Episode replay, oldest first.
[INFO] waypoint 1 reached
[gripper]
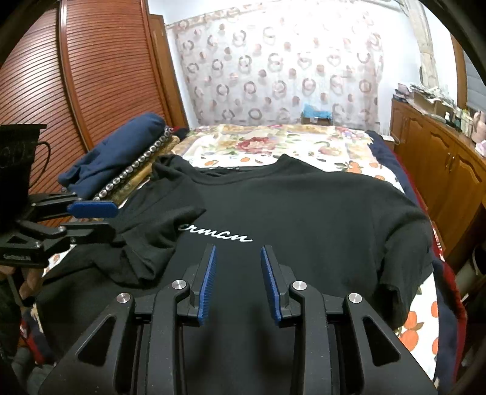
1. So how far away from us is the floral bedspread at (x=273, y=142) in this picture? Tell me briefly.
The floral bedspread at (x=273, y=142) sits about 1.115 m away.
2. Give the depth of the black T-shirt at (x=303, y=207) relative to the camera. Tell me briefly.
The camera is 0.223 m from the black T-shirt at (x=303, y=207).
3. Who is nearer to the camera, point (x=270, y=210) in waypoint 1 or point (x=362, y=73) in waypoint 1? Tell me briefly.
Point (x=270, y=210) in waypoint 1, it seems.
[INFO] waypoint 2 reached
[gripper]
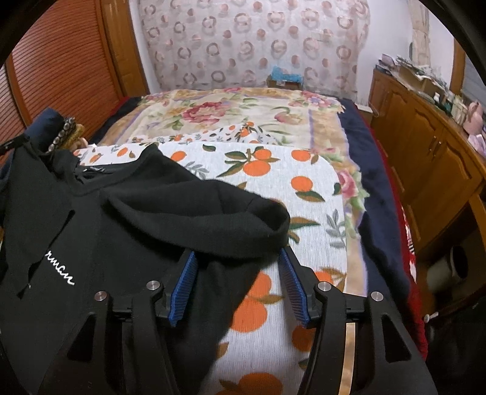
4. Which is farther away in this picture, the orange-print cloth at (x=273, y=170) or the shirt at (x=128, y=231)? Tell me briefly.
The orange-print cloth is further.
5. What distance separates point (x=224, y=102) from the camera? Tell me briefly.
I'd estimate 0.989 m.
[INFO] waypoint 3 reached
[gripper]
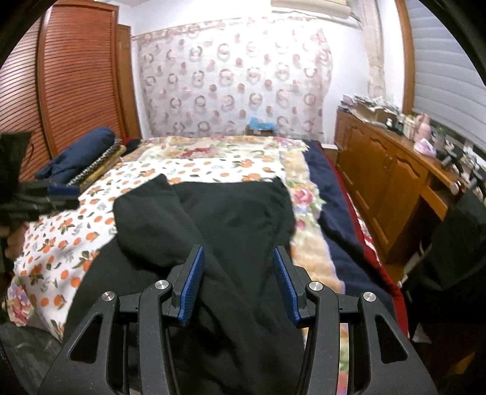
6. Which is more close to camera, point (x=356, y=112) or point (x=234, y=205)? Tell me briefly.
Looks like point (x=234, y=205).
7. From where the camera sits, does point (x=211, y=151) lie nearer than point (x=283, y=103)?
Yes.
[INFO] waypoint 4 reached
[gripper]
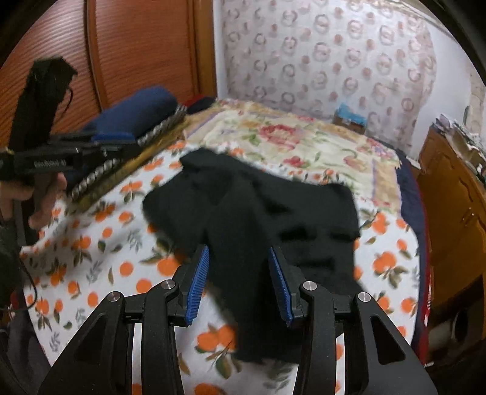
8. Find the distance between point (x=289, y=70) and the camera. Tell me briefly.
Roughly 1.519 m.
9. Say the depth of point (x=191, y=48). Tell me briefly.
Point (x=191, y=48) sits about 0.916 m away.
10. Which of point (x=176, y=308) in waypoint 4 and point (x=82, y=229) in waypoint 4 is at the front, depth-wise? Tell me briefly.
Point (x=176, y=308) in waypoint 4 is nearer the lens.
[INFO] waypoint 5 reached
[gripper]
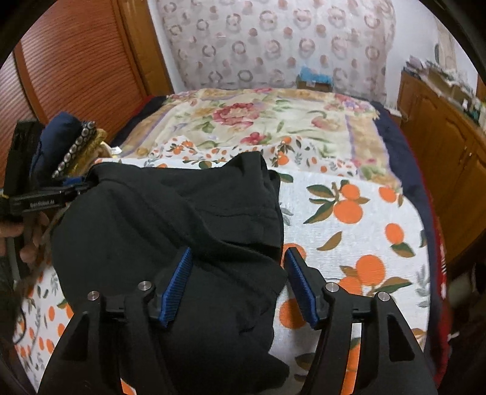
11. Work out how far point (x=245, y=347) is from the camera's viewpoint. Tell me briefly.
Depth: 0.070 m.
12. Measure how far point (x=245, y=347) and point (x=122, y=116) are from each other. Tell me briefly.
Roughly 1.255 m.
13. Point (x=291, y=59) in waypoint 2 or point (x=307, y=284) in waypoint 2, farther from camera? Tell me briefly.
My answer is point (x=291, y=59) in waypoint 2.
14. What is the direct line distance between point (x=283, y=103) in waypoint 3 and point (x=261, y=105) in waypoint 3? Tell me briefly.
Around 0.254 m, point to point.
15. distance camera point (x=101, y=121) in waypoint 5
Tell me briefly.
It's roughly 0.776 m from the lens.
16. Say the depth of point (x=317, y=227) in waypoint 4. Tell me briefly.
Roughly 0.179 m.
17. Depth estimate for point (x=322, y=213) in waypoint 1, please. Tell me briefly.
Depth: 0.206 m.
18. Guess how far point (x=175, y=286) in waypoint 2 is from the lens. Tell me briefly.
Around 0.076 m.
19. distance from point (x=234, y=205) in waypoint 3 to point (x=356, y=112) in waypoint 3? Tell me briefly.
Approximately 1.811 m.
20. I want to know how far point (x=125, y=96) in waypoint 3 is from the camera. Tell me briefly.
Roughly 1.696 m.
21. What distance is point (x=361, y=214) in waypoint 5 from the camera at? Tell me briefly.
0.133 m.
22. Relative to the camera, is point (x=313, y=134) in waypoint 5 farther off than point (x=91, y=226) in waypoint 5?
Yes.
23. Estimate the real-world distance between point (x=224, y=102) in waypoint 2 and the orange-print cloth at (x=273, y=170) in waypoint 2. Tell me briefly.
Close to 0.985 m.
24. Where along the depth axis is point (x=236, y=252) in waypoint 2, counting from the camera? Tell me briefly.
The depth is 0.113 m.
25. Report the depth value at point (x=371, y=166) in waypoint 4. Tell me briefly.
Around 0.786 m.
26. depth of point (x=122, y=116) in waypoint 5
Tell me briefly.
It's roughly 0.912 m from the lens.
